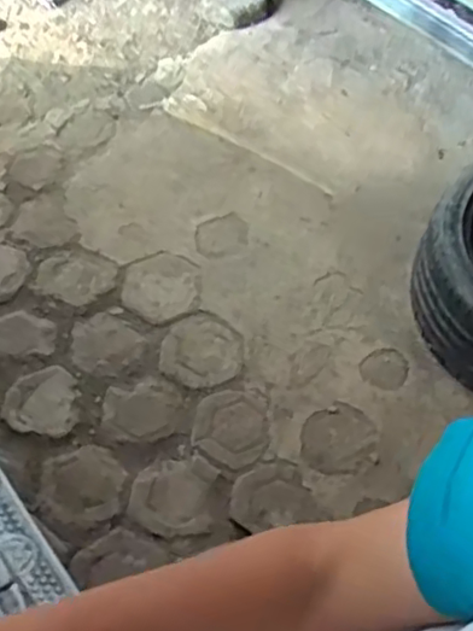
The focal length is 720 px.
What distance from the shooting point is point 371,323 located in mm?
1670

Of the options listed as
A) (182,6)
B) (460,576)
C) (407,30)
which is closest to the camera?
(460,576)

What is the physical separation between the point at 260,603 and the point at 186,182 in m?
1.611

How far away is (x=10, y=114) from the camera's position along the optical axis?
209.9cm

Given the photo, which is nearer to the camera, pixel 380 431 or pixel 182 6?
pixel 380 431

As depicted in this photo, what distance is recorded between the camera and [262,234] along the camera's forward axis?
1799 millimetres

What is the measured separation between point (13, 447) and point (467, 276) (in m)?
1.003

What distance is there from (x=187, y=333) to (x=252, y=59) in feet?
3.018

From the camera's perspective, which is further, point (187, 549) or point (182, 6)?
point (182, 6)

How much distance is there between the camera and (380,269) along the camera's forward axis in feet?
5.929

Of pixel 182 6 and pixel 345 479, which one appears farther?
pixel 182 6

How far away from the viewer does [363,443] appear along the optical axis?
59.25 inches

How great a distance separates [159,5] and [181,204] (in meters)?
0.855

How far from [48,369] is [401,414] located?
789mm

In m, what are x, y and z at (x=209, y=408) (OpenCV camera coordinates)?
(-0.058, 0.199, 1.522)

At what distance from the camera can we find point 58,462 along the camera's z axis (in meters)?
1.499

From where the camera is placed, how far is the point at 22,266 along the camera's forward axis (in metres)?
1.793

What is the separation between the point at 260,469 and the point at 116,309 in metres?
0.522

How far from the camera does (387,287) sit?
1.685m

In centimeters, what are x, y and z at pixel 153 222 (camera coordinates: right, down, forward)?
(-21.6, -24.2, 191.7)

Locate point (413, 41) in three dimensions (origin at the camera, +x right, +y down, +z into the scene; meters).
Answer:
(0.452, -0.696, 1.862)

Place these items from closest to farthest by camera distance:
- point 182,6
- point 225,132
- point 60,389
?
1. point 60,389
2. point 225,132
3. point 182,6

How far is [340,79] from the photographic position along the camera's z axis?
6.969 ft
